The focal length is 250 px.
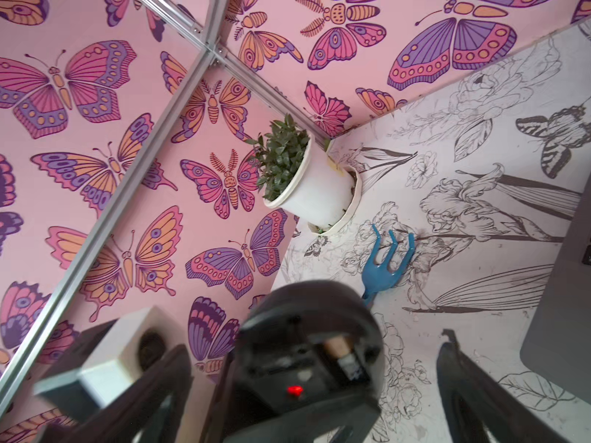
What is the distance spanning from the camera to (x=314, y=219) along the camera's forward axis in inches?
20.58

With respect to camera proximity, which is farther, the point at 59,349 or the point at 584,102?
the point at 59,349

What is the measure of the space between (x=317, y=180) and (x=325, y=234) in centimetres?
12.1

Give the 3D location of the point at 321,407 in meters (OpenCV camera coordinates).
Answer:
(0.012, 0.075, 0.108)

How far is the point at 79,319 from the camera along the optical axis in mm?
554

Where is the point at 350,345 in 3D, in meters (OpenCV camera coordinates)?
(0.020, 0.042, 0.091)

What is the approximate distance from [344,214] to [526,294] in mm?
303

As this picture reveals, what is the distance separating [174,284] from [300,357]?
619 millimetres

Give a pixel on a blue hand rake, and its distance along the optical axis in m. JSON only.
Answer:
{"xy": [386, 261], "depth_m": 0.371}

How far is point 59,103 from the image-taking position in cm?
53.6

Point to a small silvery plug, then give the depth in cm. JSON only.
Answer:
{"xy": [349, 362], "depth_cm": 9.7}

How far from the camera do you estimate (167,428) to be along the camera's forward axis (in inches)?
3.40

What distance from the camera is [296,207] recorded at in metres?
0.49

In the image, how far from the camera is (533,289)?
0.22 m

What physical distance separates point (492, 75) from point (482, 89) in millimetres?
23

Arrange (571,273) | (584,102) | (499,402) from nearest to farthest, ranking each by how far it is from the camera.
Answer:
(499,402), (571,273), (584,102)

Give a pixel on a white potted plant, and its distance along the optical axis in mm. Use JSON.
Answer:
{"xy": [301, 179], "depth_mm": 450}

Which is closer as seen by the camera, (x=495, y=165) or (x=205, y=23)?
(x=495, y=165)

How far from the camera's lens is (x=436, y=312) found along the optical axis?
11.08 inches

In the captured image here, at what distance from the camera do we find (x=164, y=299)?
619 mm
